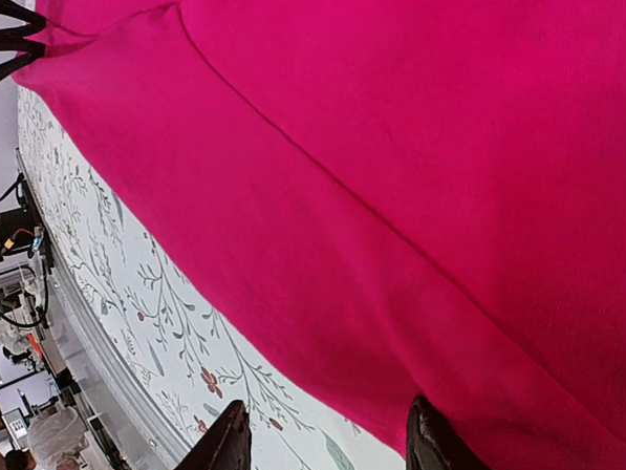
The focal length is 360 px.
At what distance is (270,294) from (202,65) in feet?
0.274

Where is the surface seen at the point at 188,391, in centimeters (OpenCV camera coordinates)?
(-8.0, 10.0, 20.5)

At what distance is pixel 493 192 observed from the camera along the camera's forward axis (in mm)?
67

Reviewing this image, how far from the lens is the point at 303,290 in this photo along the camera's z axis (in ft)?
0.350

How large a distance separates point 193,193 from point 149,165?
38mm

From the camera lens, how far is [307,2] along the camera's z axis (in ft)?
0.267

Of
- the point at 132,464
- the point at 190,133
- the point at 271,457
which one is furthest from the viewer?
the point at 132,464

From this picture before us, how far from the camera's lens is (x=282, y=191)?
0.103 metres

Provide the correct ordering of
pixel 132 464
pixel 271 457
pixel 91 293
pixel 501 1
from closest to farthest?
pixel 501 1 → pixel 271 457 → pixel 91 293 → pixel 132 464

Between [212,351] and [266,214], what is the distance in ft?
0.303

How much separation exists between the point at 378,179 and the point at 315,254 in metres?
0.029

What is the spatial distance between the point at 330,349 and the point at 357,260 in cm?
3.2

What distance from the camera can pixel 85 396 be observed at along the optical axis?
0.664 m

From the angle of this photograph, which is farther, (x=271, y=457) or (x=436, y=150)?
(x=271, y=457)

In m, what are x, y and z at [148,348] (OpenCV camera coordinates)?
(-0.118, 0.081, 0.229)

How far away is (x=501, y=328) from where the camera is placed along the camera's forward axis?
72 mm

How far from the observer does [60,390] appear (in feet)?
8.693

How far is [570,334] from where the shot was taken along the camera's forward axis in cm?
6.1

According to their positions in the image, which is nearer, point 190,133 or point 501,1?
point 501,1

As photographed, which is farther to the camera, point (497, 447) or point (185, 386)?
point (185, 386)

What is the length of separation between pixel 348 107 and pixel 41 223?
515 millimetres

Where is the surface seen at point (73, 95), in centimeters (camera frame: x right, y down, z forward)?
(-17.4, -10.0, 20.6)

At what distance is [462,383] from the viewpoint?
0.078m
